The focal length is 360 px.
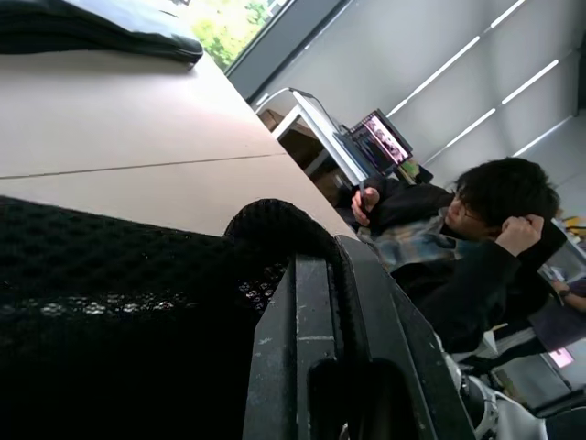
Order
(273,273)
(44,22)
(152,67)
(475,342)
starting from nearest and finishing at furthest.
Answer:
(273,273)
(44,22)
(152,67)
(475,342)

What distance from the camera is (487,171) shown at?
1.050 meters

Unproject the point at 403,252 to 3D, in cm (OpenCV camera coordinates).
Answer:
(31.5, 8.6, 109.4)

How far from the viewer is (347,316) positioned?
0.219 feet

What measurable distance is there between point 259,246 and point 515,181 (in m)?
1.090

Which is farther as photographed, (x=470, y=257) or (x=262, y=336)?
(x=470, y=257)

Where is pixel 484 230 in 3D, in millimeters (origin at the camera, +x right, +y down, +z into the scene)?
(539, 20, 1058)

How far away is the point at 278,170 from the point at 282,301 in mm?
593

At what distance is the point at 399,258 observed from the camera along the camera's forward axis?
1.079 m

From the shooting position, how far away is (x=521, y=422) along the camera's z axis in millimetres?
355

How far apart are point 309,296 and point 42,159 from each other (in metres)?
0.269

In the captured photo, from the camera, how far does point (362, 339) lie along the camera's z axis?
0.062 metres

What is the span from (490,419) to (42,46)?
0.525 metres

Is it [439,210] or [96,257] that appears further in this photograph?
[439,210]

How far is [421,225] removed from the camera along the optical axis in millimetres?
1157

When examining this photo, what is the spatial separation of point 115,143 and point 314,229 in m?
0.308

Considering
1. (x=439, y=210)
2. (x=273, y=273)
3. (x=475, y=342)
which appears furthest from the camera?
(x=439, y=210)

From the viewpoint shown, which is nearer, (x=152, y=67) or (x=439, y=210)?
(x=152, y=67)

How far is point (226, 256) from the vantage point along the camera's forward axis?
0.095 m

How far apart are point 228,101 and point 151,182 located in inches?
15.08

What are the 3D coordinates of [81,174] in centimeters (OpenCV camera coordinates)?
(-16.4, -3.7, 27.8)

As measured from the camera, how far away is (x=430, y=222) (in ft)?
3.802

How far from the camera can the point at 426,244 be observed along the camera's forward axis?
43.28 inches
